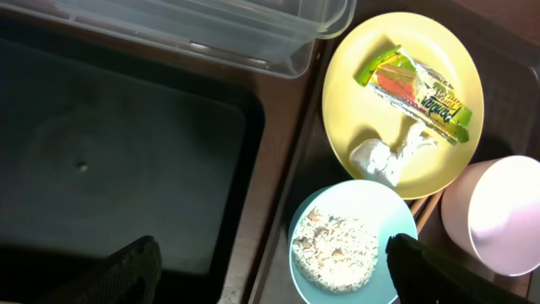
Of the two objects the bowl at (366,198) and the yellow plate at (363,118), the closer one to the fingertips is the bowl.
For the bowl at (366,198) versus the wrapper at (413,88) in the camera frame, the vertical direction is down.
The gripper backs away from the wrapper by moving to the left.
